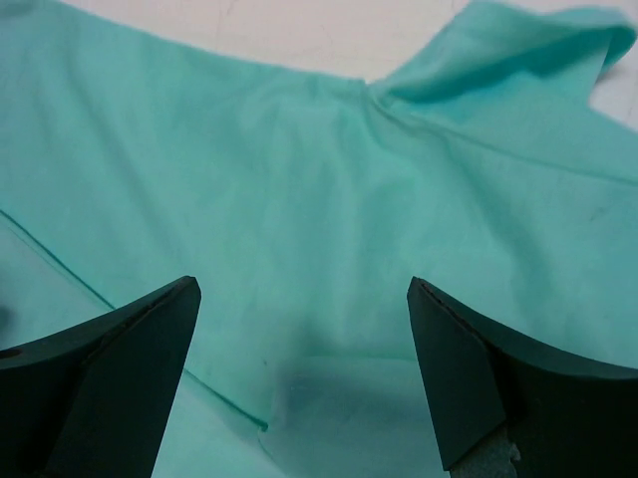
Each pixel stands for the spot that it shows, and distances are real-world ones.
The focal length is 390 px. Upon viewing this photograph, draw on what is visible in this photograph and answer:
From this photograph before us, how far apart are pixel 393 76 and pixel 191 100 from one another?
136 millimetres

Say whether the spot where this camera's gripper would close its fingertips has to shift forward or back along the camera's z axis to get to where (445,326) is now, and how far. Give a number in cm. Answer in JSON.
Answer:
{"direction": "back", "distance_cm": 4.0}

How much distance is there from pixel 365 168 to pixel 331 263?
0.06m

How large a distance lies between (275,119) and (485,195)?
5.24 inches

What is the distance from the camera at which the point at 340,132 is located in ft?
0.76

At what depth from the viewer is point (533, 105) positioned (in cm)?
20.1

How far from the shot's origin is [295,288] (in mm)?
227

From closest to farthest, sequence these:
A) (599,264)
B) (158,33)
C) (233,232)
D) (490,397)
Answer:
(490,397) < (599,264) < (233,232) < (158,33)

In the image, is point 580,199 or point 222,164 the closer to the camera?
point 580,199

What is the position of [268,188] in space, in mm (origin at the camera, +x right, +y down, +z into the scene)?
(-31, -35, 240)

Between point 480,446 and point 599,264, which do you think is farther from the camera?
point 599,264

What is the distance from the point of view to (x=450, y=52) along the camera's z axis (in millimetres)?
215

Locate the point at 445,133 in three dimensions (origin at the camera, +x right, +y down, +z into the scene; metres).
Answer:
(0.069, -0.061, 0.213)

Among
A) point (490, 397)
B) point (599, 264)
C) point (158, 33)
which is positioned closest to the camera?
point (490, 397)

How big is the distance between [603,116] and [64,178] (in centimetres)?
34.8

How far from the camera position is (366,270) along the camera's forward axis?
0.22m

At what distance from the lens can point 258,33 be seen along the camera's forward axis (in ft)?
0.84

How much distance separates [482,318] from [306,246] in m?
0.14

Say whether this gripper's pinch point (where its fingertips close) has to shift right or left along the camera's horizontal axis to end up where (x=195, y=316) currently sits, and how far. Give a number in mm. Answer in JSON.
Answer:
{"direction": "left", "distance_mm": 41}

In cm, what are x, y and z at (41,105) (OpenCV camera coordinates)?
(-22.3, -11.2, 30.9)

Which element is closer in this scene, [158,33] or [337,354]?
[337,354]

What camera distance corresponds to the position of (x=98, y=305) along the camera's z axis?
0.27 m

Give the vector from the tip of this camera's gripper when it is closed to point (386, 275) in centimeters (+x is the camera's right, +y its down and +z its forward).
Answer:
(4.3, 0.0, 6.3)

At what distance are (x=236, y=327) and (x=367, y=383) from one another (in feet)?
0.27

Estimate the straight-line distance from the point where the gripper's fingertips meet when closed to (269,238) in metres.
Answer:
0.09

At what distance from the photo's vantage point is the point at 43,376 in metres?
0.07

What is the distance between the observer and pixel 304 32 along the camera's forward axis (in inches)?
9.73
